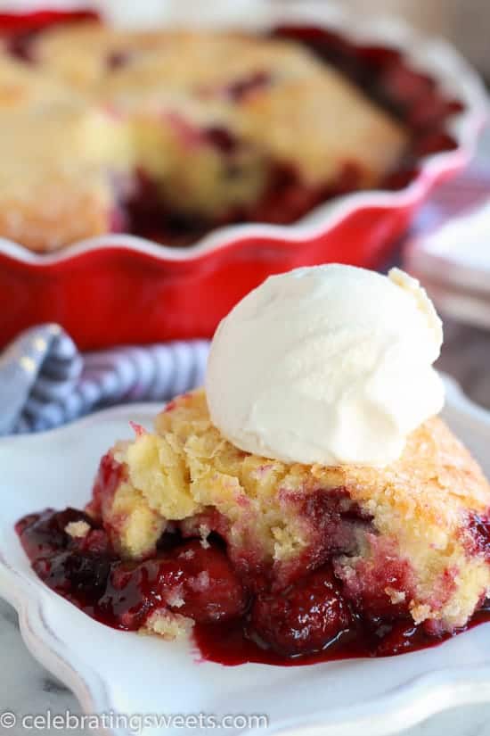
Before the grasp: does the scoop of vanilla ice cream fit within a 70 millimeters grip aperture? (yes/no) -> yes
